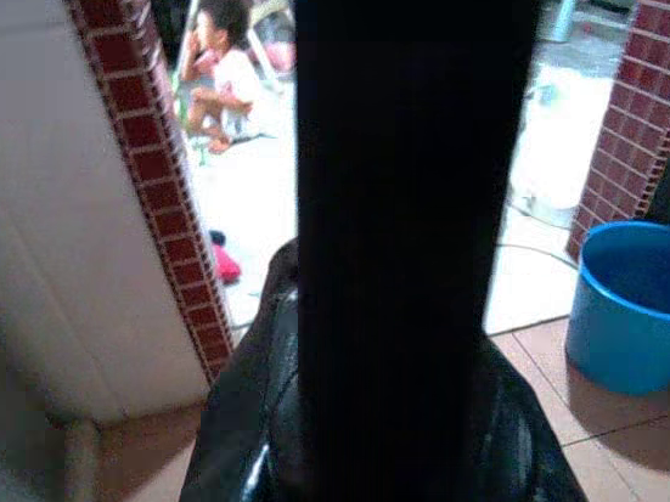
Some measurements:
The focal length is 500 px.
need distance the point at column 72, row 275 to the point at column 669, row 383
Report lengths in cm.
108.1 centimeters.
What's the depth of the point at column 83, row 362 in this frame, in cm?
87.8 centimeters.
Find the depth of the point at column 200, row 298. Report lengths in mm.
849 millimeters.
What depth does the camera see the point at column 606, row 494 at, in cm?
84.3 centimeters.
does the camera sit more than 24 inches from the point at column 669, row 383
Yes.
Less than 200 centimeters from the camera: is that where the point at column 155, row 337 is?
Yes.
